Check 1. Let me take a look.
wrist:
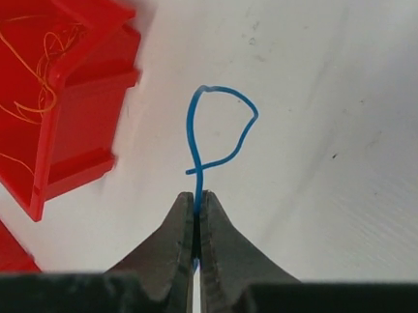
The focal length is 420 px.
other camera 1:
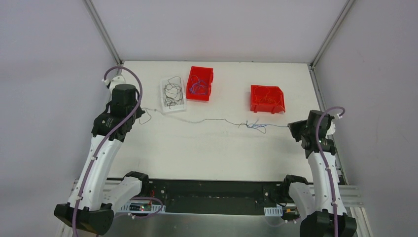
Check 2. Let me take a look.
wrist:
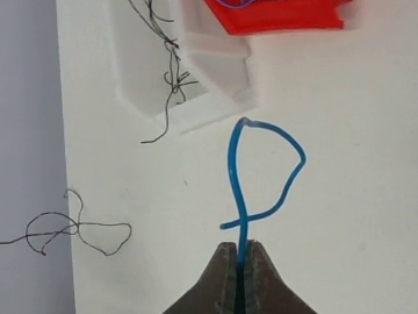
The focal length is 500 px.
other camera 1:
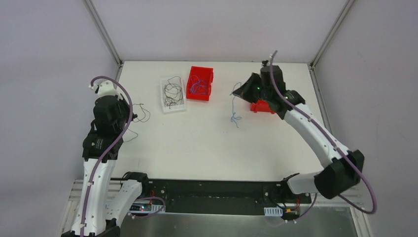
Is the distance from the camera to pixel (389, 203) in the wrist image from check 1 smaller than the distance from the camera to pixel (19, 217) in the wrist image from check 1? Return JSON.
{"value": true}
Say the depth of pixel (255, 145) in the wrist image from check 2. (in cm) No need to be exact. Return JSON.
{"value_cm": 48}
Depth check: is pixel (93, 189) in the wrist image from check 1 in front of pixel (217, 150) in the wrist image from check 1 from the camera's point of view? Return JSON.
{"value": false}
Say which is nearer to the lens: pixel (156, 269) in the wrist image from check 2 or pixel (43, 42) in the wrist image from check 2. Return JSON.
{"value": "pixel (156, 269) in the wrist image from check 2"}
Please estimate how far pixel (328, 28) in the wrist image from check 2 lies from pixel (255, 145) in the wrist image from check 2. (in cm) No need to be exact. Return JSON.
{"value_cm": 14}
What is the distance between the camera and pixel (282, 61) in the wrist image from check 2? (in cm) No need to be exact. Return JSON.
{"value_cm": 45}
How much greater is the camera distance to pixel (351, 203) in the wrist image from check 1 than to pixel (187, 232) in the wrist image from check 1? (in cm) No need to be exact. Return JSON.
{"value_cm": 15}
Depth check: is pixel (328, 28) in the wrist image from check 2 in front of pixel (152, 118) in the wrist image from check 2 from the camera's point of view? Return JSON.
{"value": true}
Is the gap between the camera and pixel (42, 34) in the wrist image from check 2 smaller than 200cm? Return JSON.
{"value": true}
